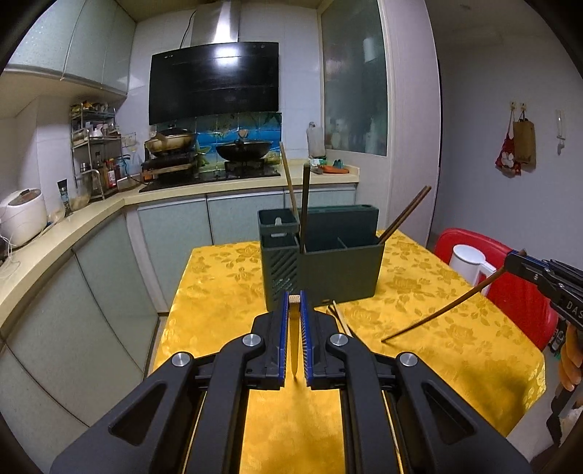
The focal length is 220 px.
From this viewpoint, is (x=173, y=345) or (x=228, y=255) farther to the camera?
(x=228, y=255)

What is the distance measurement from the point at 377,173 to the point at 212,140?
107.9 cm

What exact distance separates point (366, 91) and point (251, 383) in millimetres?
1187

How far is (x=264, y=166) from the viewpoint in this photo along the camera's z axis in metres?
1.384

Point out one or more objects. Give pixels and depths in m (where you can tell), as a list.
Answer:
- light wooden chopstick (293, 335)
- yellow tablecloth (226, 291): 0.433 m
- white pitcher (470, 264): 0.554 m
- rice cooker (22, 216)
- dark green utensil holder (338, 265): 0.360 m
- red stool (517, 284)

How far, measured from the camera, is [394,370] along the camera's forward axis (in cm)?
6.2

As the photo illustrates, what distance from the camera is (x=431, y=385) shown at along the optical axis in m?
0.049

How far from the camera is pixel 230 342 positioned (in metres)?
0.076

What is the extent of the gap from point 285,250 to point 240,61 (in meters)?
1.382

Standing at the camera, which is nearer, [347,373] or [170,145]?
[347,373]

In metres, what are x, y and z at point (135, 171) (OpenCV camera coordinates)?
(-1.035, -0.472, 1.179)

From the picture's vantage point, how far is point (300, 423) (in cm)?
19.8

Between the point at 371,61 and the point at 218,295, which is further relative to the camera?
the point at 371,61

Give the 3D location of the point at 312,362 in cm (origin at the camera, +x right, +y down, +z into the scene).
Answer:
(0.7, 4.1, 6.9)

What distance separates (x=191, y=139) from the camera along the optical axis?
107.2cm

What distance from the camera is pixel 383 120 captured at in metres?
0.802

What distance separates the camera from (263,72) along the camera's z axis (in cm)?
111.3

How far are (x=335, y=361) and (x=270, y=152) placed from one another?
1.555 metres
